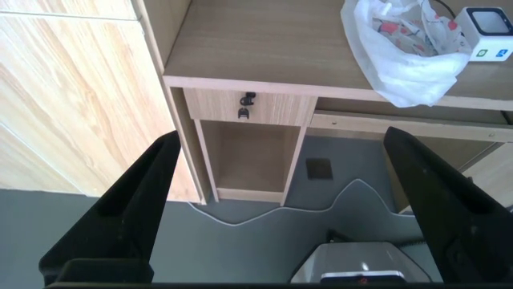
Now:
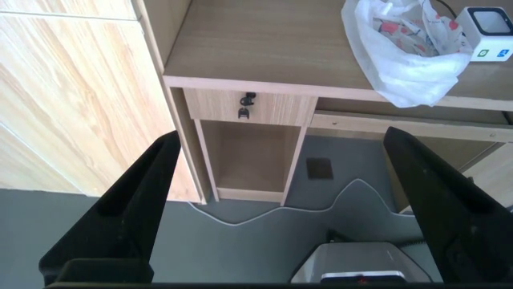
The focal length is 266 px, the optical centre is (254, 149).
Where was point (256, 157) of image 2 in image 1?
[256, 157]
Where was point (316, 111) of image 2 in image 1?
[315, 111]
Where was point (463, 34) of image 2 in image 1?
[462, 34]
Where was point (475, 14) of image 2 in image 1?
[474, 14]
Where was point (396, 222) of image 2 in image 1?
[396, 222]
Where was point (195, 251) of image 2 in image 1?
[195, 251]
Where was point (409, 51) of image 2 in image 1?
[409, 51]
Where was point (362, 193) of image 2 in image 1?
[362, 193]
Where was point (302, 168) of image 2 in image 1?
[302, 169]
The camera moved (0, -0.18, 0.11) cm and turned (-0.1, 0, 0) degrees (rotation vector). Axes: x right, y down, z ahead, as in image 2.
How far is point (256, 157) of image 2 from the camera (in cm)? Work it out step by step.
Match in image 1: (256, 157)
Lens distortion: small
Without the rotation = (256, 157) rotated by (0.1, 0, 0) degrees = (256, 157)
Shift in x = 256 - 256 = 0 px, too small to triangulate
Depth by eye ~ 113.5 cm
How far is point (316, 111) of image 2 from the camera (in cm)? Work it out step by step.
Match in image 1: (315, 111)
Lens distortion: small
Without the rotation = (315, 111) rotated by (0.1, 0, 0) degrees = (315, 111)
Shift in x = 315 - 316 = -1 px, too small to triangulate
Depth by eye ~ 62.1 cm
